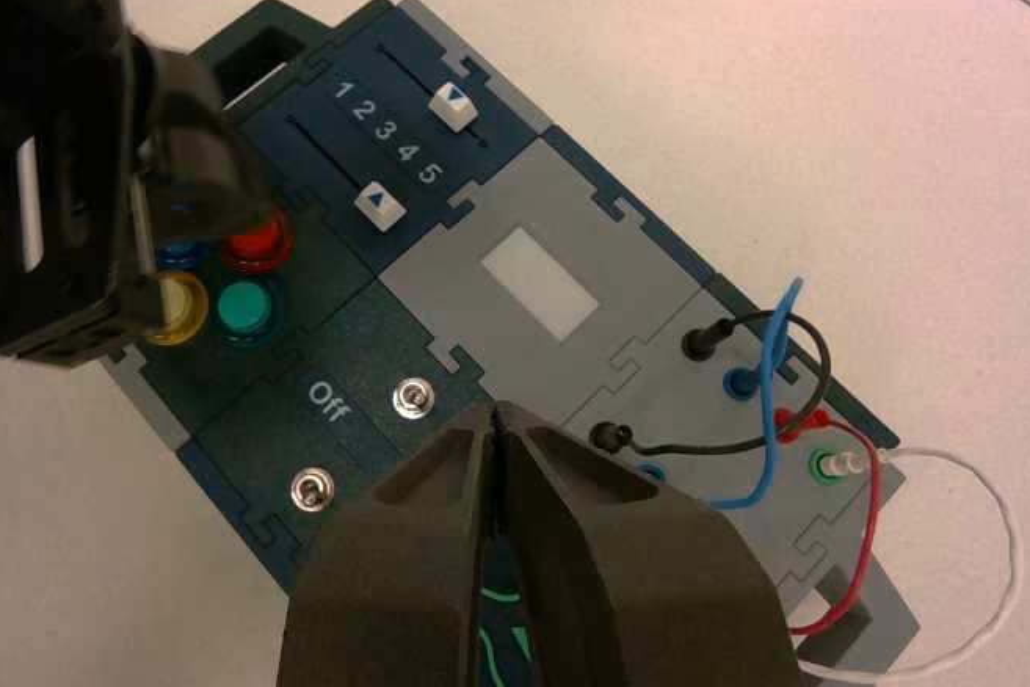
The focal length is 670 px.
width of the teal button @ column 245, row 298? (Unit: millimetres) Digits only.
22
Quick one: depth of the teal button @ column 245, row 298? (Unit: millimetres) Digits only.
271
